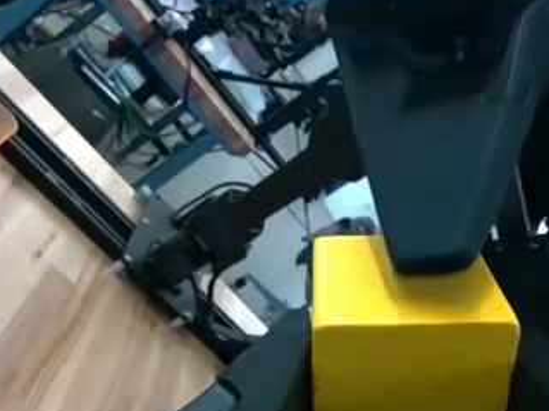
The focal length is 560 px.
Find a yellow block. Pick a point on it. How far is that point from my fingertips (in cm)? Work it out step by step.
Where the fingertips would meet: pixel (397, 340), depth ≈ 11.0 cm
Yellow block: pixel (413, 334), depth ≈ 8.4 cm
Ahead = object depth - fingertip depth = 8.4 - 11.0 = -2.6 cm
Right of the fingertips ≈ 0.0 cm
Down from the fingertips ≈ -0.5 cm
Distance = √(ahead² + right² + down²) = √((-2.6)² + 0.0² + (-0.5)²) = 2.6 cm
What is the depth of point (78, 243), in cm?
65.2
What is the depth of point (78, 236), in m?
0.661
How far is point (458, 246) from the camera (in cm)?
9.5
